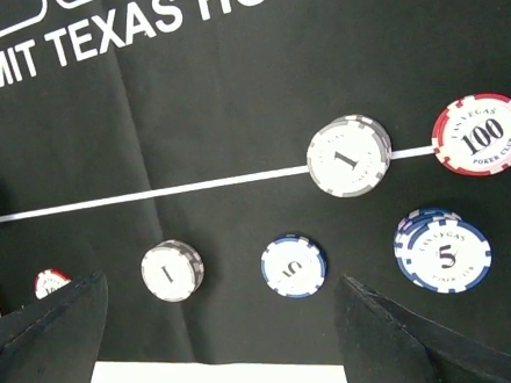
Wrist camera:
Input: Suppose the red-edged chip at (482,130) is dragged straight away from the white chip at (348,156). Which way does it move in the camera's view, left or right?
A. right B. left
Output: A
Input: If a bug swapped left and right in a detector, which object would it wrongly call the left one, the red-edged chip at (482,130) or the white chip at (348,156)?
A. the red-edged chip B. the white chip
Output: A
